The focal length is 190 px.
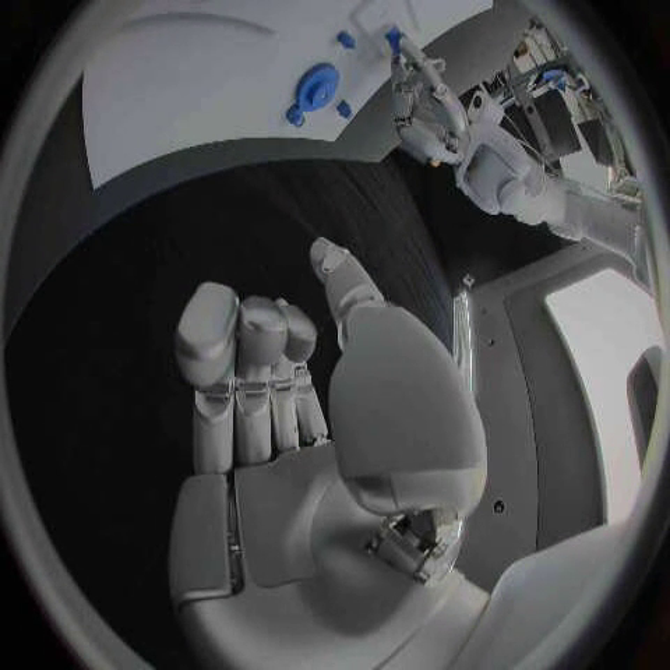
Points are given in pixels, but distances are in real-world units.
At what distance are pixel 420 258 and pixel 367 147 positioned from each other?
1.605 metres

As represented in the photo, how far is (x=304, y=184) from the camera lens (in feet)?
2.907

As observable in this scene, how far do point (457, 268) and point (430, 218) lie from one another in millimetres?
731

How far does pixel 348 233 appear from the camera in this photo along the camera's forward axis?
3.430ft

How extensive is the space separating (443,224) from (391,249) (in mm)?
1617

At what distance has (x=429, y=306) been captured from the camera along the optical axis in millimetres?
1707

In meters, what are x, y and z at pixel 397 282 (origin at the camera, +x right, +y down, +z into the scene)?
(0.501, -0.309, 1.328)

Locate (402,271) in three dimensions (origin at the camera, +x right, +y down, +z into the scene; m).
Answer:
(0.594, -0.411, 1.434)

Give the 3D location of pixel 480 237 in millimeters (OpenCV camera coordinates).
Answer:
(2160, -1105, 2045)

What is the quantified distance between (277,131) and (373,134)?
1.097ft

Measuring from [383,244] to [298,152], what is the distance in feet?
3.742

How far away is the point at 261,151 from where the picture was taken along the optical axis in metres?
0.218

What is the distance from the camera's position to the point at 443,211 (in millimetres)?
2169

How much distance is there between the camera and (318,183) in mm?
961

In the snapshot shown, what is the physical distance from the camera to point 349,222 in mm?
1076

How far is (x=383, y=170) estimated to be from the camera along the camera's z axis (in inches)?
64.57

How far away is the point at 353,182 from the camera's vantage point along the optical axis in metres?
1.216
